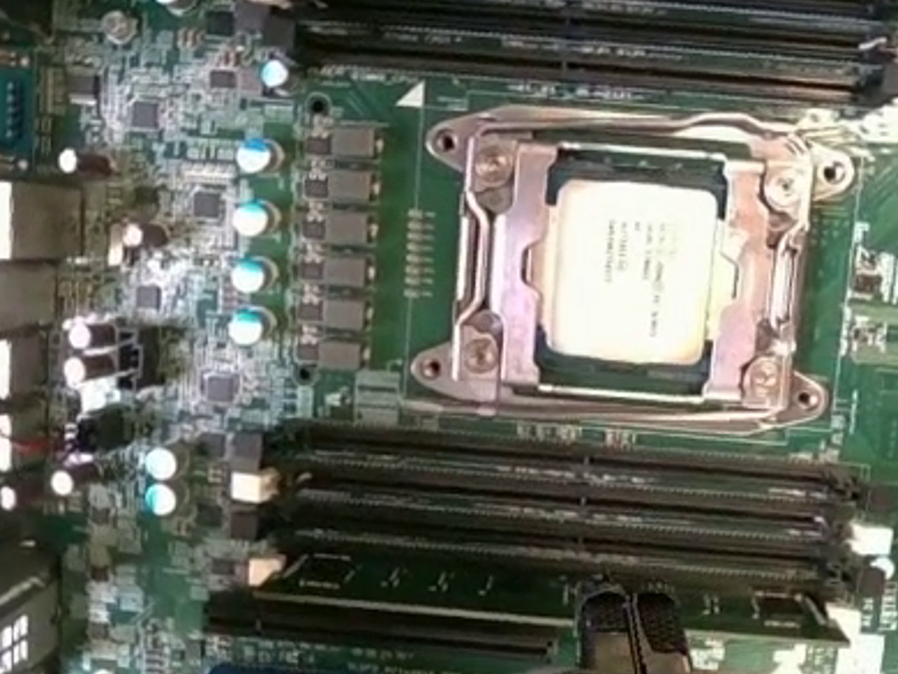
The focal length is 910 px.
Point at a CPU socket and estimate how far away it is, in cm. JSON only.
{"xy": [633, 243], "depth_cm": 21.7}
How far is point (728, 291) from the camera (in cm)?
21.9
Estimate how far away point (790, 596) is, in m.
0.226
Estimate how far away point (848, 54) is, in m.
0.213
